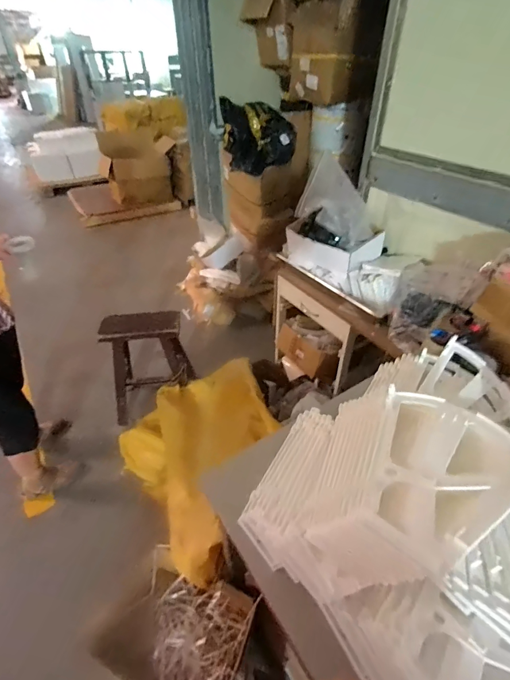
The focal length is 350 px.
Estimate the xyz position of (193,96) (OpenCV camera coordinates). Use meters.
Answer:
(-0.385, -1.521, 2.177)

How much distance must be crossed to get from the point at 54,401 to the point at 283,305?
131.0 centimetres

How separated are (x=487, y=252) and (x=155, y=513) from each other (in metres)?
1.693

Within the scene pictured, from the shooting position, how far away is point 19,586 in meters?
1.477

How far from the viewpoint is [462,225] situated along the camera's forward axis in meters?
1.091

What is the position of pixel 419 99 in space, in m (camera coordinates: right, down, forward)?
(0.520, -0.760, 1.103)

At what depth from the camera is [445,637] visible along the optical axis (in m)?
0.420

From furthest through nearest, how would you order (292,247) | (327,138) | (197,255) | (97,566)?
(197,255) > (327,138) > (97,566) > (292,247)

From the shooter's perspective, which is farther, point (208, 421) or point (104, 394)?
point (104, 394)

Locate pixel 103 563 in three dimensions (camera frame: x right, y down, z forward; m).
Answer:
(-0.679, 1.000, 1.560)

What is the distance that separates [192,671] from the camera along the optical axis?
0.846m

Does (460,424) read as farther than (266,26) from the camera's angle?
No

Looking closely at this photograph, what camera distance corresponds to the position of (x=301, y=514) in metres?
0.521

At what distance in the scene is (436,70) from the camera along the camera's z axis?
1.035 metres

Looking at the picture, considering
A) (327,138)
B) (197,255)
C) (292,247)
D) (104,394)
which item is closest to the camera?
(292,247)

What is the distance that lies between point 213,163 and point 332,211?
5.077 feet

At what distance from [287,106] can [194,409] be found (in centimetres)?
200.1

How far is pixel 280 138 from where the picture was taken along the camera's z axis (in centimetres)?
204.2

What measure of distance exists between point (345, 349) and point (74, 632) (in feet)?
5.181

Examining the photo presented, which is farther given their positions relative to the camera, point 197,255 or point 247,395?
point 197,255

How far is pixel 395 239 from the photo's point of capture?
127.4 cm

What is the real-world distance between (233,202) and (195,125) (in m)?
0.530

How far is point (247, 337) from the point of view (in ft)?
6.403
